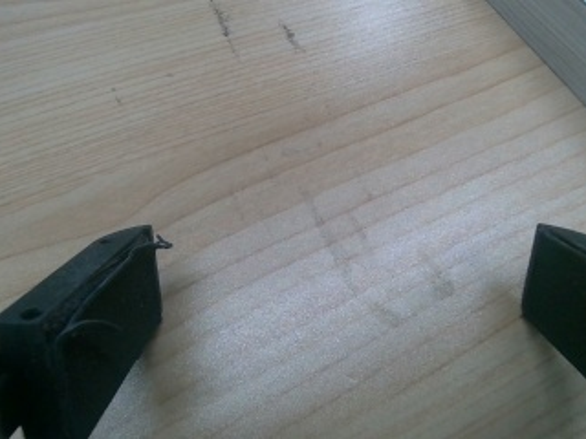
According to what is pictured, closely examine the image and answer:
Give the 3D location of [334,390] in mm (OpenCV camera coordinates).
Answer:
(9, 39, 90)

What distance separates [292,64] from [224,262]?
0.241ft

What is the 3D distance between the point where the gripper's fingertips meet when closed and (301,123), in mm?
39

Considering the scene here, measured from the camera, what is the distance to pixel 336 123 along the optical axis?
0.406ft

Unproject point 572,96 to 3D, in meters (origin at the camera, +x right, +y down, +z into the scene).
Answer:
(0.091, -0.040, 0.127)

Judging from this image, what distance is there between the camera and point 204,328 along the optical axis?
0.097 metres

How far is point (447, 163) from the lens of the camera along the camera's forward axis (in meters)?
0.116

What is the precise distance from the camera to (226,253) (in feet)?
0.345

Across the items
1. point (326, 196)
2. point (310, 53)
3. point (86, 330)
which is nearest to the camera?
point (86, 330)

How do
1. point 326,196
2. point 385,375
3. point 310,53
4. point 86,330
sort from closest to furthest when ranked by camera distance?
point 86,330
point 385,375
point 326,196
point 310,53

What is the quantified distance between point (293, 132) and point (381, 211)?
3.7 centimetres

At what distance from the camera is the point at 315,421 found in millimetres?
87

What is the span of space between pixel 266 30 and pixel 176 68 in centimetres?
3.5

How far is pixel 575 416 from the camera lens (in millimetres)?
87

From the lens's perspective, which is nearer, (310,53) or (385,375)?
(385,375)

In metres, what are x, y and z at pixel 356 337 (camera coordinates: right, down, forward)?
(0.015, 0.028, 0.095)

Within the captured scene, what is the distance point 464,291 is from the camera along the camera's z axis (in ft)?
0.326

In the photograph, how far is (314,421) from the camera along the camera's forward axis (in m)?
0.087

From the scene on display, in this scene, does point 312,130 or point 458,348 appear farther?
point 312,130

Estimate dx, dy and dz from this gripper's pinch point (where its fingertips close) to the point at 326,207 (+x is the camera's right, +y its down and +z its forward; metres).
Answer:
(-0.002, -0.010, -0.002)

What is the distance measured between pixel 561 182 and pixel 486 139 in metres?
0.024

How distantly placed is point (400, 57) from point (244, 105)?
57 mm

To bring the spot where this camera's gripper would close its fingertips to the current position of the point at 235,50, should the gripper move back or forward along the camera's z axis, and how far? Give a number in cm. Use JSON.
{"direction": "forward", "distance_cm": 2.6}

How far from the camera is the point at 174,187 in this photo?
115 millimetres

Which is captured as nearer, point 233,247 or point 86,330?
point 86,330

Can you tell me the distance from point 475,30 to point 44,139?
0.494ft

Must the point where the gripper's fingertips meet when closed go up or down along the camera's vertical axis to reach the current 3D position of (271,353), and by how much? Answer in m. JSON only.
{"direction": "down", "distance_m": 0.025}
